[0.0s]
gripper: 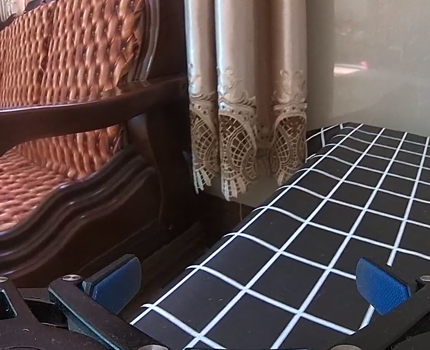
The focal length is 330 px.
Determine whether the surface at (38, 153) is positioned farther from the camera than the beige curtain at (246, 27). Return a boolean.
true
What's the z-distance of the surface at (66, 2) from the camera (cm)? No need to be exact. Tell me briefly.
Approximately 79 cm.
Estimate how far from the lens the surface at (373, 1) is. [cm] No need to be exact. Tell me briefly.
About 46 cm.
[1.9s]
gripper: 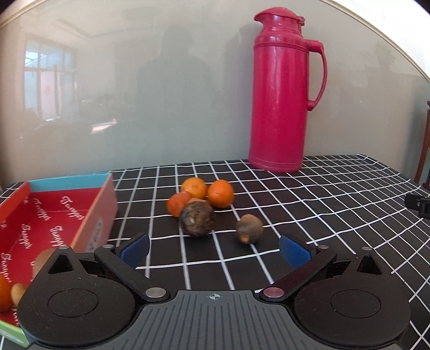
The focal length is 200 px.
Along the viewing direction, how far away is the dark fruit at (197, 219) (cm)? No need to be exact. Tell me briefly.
Looks like 21 cm.
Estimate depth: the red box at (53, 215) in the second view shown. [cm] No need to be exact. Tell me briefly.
24 cm from the camera.
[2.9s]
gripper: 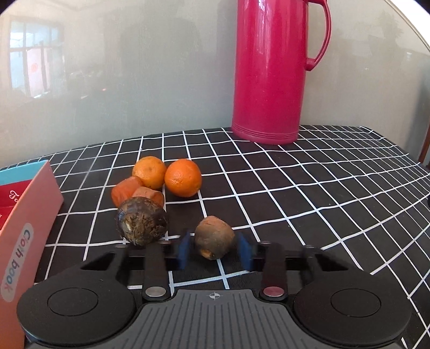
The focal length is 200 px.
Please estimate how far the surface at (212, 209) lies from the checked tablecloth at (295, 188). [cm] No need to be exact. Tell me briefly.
~11 cm
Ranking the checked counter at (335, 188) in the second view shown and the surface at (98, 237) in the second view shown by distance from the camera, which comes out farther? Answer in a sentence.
I think the checked counter at (335, 188) in the second view shown.
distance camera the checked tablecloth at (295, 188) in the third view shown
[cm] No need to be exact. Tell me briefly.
Around 23 cm.
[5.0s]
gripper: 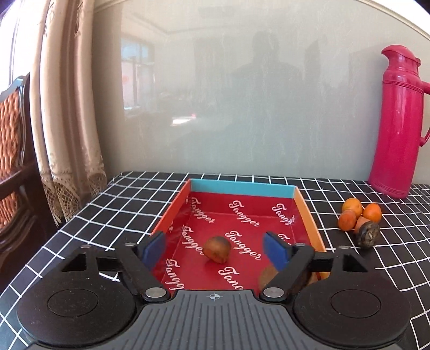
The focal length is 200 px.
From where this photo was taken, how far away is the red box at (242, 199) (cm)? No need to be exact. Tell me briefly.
That's 31 cm.
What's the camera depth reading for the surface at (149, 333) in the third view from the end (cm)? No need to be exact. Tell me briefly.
It's about 4 cm away.
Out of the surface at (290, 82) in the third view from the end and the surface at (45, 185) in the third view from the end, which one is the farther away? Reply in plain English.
the surface at (290, 82) in the third view from the end
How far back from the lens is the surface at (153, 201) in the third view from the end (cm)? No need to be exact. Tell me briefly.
That's 30 cm.
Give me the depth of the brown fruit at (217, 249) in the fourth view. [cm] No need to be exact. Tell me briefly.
21 cm, roughly.
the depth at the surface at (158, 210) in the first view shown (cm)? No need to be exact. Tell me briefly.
Roughly 68 cm from the viewpoint.
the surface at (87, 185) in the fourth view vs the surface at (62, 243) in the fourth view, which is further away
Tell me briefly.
The surface at (87, 185) in the fourth view is farther.
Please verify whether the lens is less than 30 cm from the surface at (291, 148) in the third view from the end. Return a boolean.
false
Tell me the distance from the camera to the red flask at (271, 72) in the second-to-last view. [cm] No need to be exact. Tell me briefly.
Approximately 27 cm.
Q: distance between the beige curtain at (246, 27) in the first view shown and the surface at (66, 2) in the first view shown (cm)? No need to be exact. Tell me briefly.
Somewhere around 62 cm.
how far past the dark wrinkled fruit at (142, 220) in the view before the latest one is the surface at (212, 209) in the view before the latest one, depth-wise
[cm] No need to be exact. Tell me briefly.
Depth difference is 6 cm.
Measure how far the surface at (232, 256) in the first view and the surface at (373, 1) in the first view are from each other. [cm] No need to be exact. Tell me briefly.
50 cm or so.
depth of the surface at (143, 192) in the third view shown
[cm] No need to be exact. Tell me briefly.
The depth is 17 cm.
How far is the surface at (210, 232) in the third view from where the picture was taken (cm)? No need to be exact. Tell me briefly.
That's 13 cm.
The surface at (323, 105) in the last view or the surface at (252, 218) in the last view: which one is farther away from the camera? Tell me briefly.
The surface at (323, 105) in the last view is farther.
